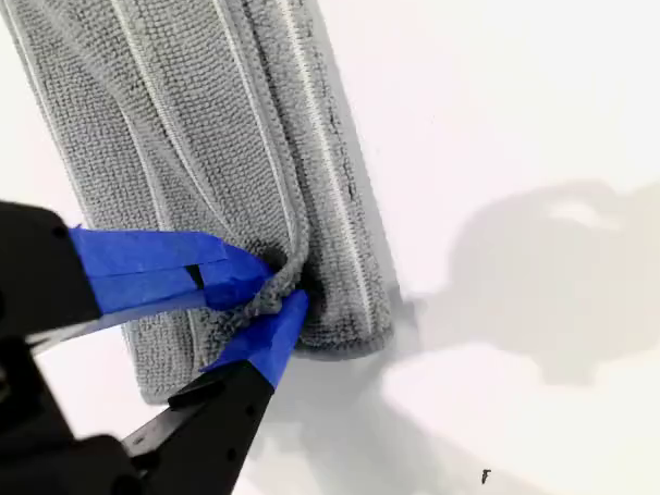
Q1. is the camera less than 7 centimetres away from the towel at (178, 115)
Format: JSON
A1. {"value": false}

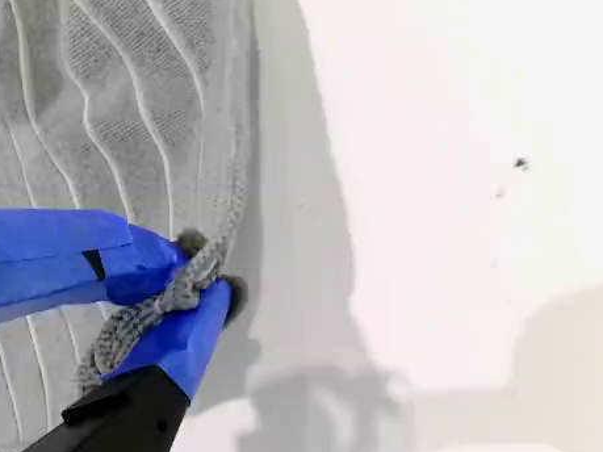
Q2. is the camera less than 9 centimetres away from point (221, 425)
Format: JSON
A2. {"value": false}

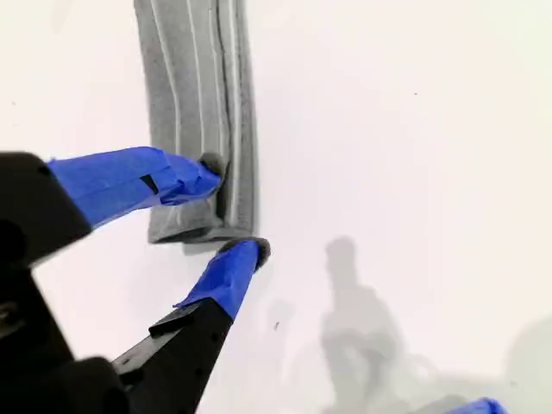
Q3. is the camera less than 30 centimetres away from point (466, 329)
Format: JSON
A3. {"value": true}

